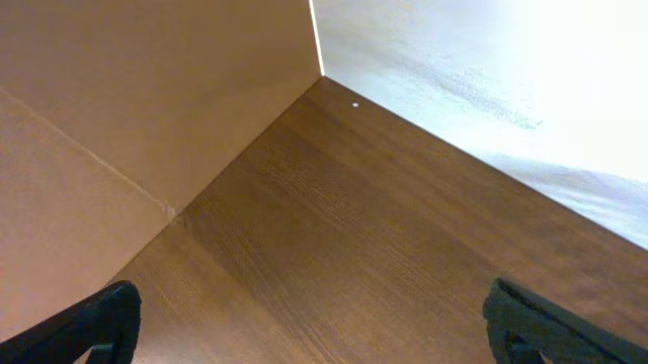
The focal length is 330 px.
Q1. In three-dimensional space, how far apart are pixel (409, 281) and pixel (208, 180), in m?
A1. I'd say 0.404 m.

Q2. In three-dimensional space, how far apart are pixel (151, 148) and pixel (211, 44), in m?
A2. I'd say 0.176 m.

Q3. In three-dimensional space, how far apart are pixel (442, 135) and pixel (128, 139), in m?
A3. I'd say 0.514 m.

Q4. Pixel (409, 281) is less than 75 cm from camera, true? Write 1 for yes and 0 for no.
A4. 1

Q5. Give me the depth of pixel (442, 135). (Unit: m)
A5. 0.608 m from the camera.

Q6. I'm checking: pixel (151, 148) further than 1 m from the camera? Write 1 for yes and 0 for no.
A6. 0

